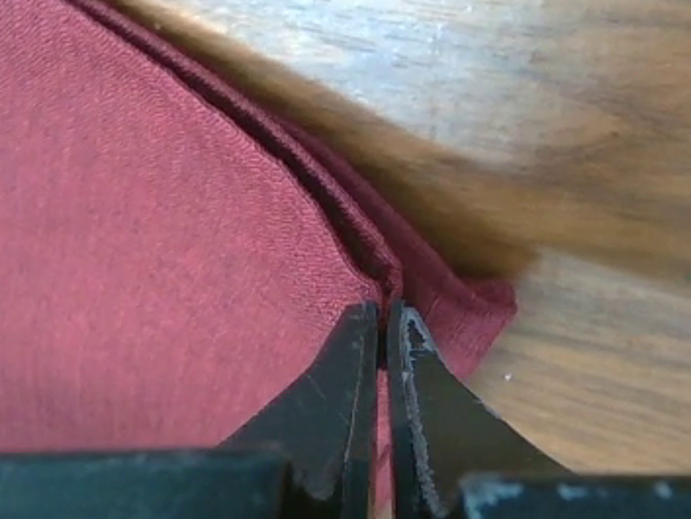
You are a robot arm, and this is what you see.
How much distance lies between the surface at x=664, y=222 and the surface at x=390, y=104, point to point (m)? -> ~0.061 m.
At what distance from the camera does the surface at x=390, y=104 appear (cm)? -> ~16.3 cm.
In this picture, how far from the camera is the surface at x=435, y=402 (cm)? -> ~9.5 cm.
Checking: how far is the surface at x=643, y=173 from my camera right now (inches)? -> ~5.7 in.
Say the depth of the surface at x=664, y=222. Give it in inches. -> ~5.8 in.
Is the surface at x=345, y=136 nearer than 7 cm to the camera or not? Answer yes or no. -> No.
